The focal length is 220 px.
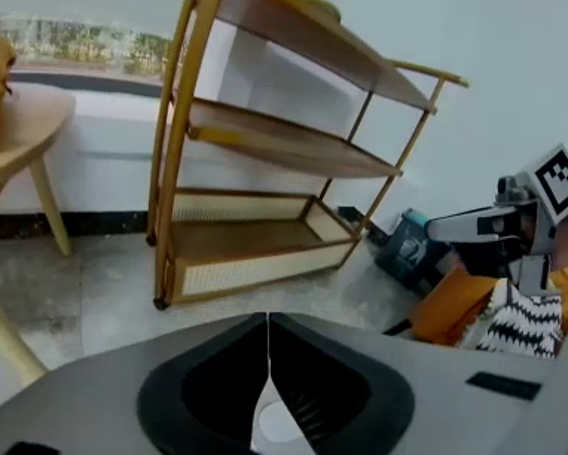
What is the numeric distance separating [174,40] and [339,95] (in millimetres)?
580

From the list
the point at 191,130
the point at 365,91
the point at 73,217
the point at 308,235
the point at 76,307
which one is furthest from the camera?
the point at 308,235

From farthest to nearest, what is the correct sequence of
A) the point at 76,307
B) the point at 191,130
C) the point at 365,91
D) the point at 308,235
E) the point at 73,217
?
the point at 308,235 > the point at 365,91 > the point at 73,217 > the point at 76,307 > the point at 191,130

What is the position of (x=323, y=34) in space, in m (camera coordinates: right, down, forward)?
(0.071, -0.320, 0.295)

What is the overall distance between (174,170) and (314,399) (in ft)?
1.067

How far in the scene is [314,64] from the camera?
588mm

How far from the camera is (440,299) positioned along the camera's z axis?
22.19 inches

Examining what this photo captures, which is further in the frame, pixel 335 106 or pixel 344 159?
pixel 335 106

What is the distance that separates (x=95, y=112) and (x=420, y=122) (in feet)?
2.943

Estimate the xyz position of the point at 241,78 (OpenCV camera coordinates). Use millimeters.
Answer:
(-108, -389, 501)

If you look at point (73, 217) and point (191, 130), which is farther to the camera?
point (73, 217)

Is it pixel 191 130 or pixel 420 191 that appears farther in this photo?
pixel 420 191

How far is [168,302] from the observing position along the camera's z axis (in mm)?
480

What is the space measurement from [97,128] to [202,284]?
0.446 metres

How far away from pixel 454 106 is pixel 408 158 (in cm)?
34.6

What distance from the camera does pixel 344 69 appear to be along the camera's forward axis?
1.637 ft

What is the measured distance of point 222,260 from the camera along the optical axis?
18.89 inches

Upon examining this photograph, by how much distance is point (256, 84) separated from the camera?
0.545 metres

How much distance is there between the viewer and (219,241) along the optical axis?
69.7 cm

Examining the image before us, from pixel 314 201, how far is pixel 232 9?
29.66 inches

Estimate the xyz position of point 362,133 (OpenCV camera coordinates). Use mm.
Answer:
(355, -418, 927)

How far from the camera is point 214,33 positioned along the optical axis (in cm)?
46.0

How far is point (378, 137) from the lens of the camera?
3.253 feet
